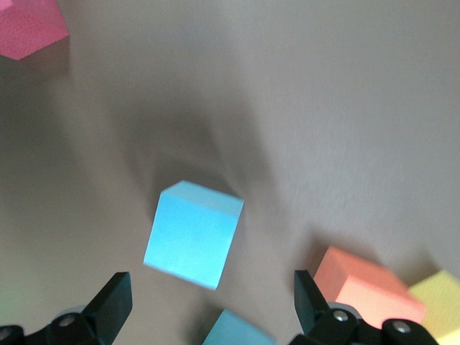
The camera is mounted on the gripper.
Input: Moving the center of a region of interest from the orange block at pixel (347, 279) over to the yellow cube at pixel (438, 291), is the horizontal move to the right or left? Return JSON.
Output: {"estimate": "right"}
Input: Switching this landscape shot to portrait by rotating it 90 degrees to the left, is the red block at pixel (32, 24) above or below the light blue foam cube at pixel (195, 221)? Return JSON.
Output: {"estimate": "below"}
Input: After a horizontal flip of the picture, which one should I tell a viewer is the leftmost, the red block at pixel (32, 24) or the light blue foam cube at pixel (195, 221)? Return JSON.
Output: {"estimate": "the light blue foam cube"}
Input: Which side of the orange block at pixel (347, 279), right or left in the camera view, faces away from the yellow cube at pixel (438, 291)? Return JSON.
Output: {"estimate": "left"}
